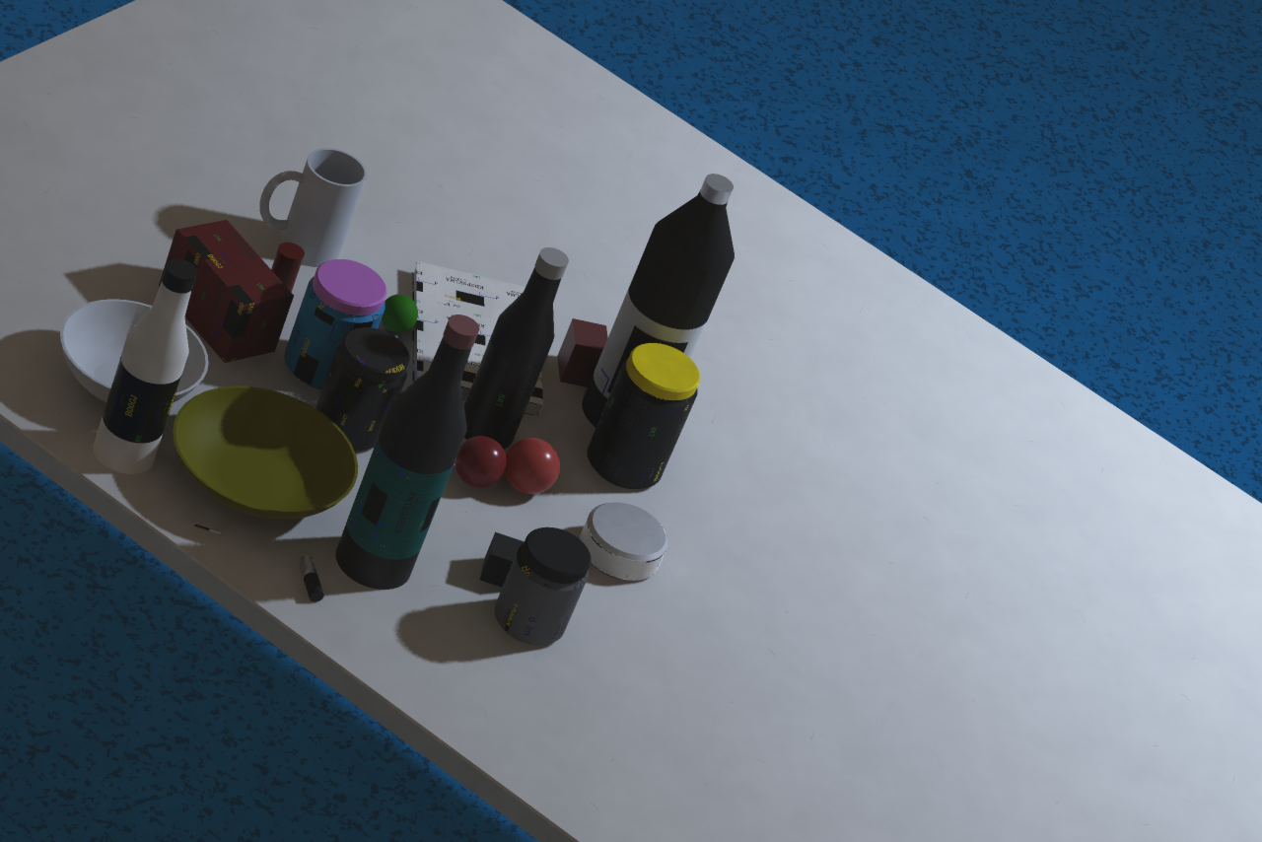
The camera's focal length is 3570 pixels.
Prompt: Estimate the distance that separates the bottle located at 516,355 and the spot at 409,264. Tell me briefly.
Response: Looks like 0.32 m.

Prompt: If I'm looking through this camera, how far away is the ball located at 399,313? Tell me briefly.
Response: 3.72 m, roughly.

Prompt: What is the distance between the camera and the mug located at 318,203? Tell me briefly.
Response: Close to 3.74 m.

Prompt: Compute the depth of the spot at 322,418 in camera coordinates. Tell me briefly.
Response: Looks like 3.53 m.

